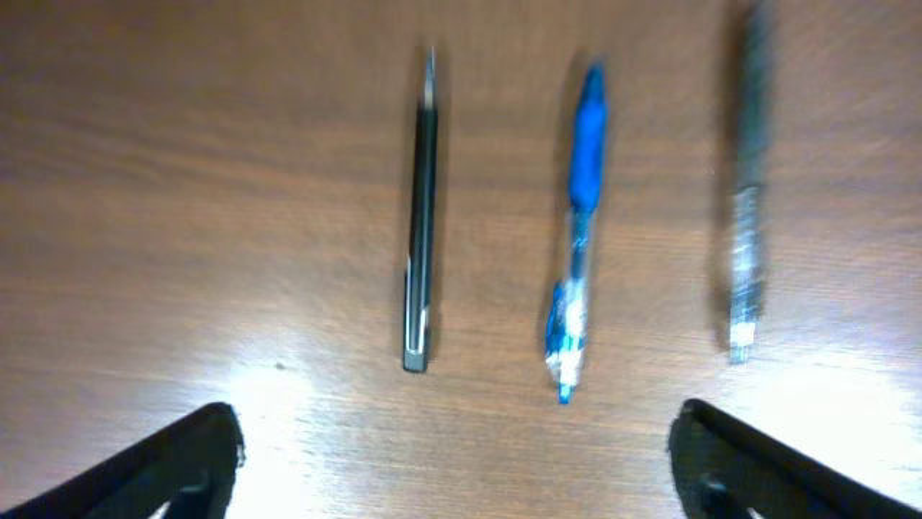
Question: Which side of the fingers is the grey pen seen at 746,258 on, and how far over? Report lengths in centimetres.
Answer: Right: 11.7 cm

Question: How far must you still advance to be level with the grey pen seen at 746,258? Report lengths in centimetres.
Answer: Around 10.1 cm

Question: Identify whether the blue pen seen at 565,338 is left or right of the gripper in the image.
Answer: Right

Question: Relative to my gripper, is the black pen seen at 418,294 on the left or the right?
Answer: Left

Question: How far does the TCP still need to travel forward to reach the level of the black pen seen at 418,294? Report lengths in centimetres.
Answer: Around 11.0 cm

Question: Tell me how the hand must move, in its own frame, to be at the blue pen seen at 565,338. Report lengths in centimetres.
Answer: Right: 4.6 cm, down: 4.9 cm and forward: 9.9 cm

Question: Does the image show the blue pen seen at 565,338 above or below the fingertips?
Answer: Above

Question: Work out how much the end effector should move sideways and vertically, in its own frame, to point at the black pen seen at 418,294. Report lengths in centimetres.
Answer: Left: 1.9 cm and down: 3.3 cm

